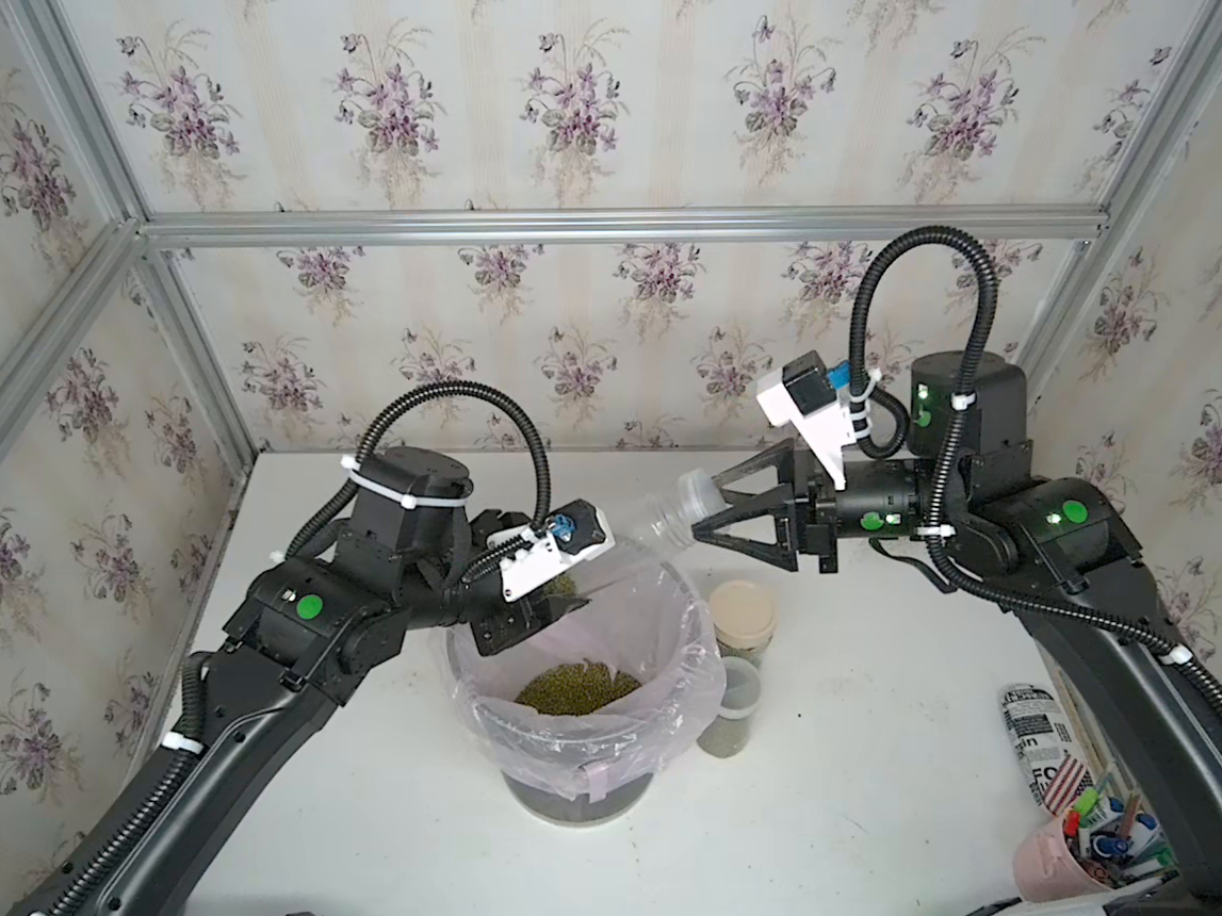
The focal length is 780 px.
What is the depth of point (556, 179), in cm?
95.8
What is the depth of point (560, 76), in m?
0.877
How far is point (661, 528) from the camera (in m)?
0.592
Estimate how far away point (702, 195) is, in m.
0.972
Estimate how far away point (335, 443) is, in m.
1.247
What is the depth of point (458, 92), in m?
0.879
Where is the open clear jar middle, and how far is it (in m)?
(726, 737), 0.903 m
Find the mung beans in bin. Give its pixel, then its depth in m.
(572, 689), 0.933 m
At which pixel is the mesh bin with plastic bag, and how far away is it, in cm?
(580, 714), 66.1 cm
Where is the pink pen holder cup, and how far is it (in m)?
(1046, 866), 0.763 m
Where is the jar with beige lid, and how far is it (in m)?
(745, 624), 0.856 m
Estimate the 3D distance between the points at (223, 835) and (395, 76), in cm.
80.0
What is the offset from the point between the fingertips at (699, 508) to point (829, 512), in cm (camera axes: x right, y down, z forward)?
7.8, 0.5, -7.8
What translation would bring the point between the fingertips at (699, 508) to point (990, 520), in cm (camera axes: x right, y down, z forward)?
16.4, 1.0, -12.6
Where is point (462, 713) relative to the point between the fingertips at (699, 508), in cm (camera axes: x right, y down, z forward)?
-19.5, 17.5, 6.2
